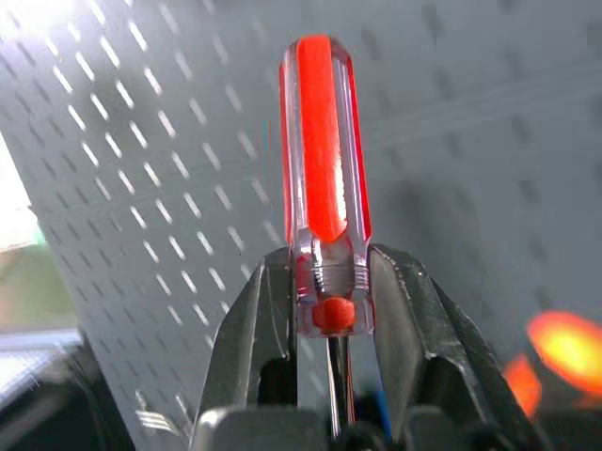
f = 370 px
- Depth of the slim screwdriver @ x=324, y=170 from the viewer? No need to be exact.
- about 10 centimeters
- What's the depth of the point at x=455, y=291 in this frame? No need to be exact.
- about 17 centimeters
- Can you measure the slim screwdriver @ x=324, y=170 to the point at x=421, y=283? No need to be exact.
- about 4 centimeters
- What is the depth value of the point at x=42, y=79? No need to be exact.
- about 23 centimeters
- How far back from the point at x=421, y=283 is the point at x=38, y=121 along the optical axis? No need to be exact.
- about 17 centimeters
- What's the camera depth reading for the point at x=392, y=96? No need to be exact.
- about 16 centimeters
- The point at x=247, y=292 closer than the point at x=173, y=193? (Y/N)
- Y
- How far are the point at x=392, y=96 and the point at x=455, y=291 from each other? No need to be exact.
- about 9 centimeters
